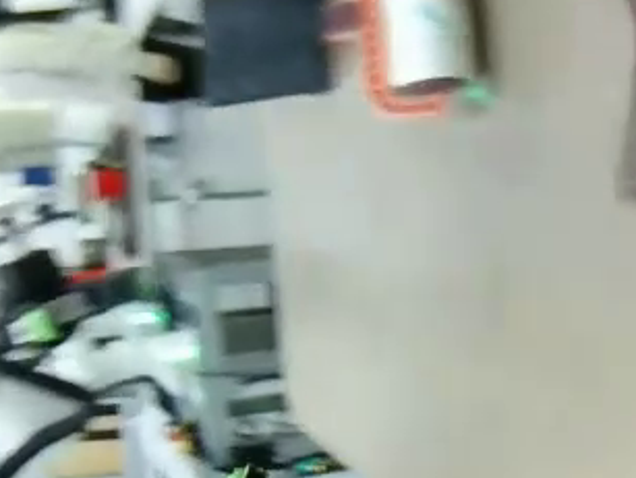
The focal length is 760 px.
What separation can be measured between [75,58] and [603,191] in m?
1.966

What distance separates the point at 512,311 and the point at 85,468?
112.60 inches

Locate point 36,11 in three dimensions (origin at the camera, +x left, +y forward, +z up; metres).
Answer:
(1.833, 4.551, 1.488)

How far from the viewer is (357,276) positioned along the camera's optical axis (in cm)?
67.9

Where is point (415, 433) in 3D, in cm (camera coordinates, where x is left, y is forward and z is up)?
(-7.8, 59.1, -15.6)

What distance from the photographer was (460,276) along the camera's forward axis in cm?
50.8

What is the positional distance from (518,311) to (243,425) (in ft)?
5.928

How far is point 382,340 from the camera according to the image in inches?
25.14

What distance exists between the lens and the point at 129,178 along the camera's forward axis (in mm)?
2042

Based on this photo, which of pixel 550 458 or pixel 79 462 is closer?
pixel 550 458

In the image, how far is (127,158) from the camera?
205.0cm

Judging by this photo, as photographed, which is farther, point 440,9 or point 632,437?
point 440,9

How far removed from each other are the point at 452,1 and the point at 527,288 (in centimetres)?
18.0

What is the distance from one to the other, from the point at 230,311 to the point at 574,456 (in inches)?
69.33

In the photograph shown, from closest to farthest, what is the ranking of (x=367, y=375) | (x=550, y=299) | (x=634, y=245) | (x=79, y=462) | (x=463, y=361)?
1. (x=634, y=245)
2. (x=550, y=299)
3. (x=463, y=361)
4. (x=367, y=375)
5. (x=79, y=462)

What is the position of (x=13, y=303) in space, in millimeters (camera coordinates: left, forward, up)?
(263, 616, -54)

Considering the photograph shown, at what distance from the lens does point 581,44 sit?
14.58 inches

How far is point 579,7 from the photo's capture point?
0.368 meters

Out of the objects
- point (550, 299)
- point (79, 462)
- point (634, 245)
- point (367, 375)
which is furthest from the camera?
point (79, 462)

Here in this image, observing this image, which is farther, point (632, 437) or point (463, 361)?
point (463, 361)

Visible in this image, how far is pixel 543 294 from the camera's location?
0.422m

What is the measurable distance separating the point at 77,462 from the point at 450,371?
274.2 cm

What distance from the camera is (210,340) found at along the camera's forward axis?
6.830 ft
